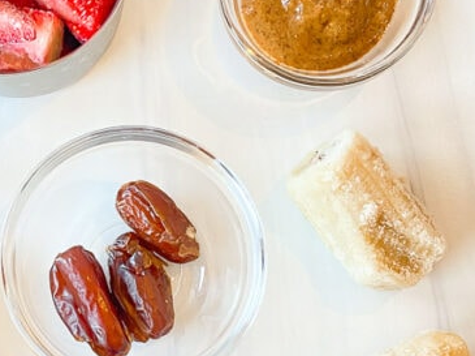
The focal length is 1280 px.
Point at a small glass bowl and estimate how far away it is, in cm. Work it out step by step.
Location: (96, 224)
Edge pixels: (24, 181), (245, 329)
Span in the image = sqrt((245 - 24)^2 + (329 - 181)^2) = 266 px
True span: about 9.2 cm
Depth = focal length * true span / span in the image = 1280 * 9.2 / 266 = 44.3 cm
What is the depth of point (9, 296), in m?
0.429
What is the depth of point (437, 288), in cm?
43.9
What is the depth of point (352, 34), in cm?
42.3
